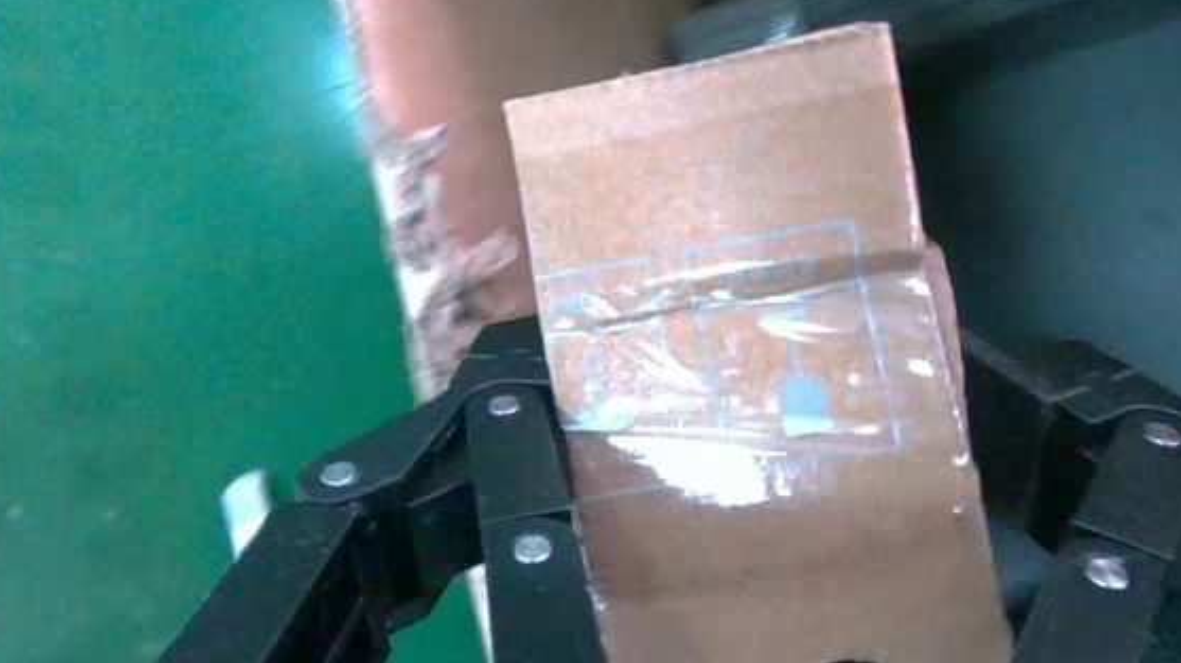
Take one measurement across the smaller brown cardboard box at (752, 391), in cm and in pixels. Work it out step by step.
True size ~ 5.2 cm
Endpoints: (566, 425), (950, 356)
Size in the image = sqrt((950 - 566)**2 + (425 - 356)**2) = 390 px
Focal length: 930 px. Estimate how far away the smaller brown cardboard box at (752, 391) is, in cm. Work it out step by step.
Distance from the camera = focal length * true size / size in the image = 930 * 5.2 / 390 = 12.4 cm
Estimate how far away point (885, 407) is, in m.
0.120
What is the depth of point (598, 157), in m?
0.125
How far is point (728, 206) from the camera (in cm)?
12.2
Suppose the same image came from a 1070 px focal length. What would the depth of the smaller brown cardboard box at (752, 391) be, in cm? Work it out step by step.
Distance from the camera = focal length * true size / size in the image = 1070 * 5.2 / 390 = 14.3 cm
